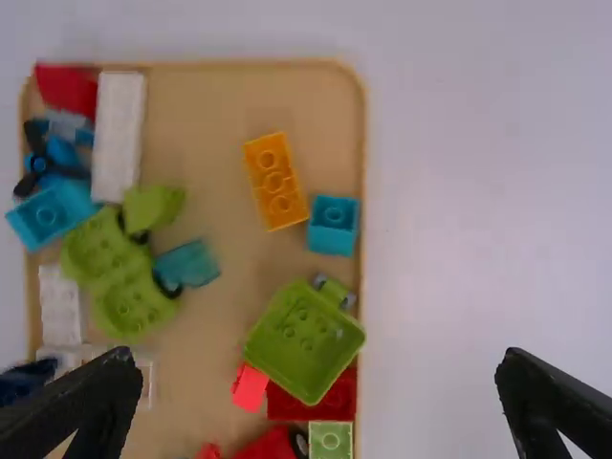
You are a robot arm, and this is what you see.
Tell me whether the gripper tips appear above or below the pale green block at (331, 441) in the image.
above
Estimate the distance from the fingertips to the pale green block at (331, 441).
about 8.8 in
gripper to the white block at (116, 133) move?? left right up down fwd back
left 5.8 in, up 0.7 in and forward 8.3 in
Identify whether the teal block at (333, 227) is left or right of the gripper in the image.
right
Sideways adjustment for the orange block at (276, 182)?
left 1.1 in
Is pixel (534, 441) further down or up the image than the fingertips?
down
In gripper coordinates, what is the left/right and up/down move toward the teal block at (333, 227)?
right 0.5 in and down 1.6 in
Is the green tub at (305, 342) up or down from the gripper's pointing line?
down
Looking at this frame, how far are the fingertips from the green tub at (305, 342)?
about 6.6 in
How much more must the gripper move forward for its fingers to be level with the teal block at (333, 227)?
about 6.7 in
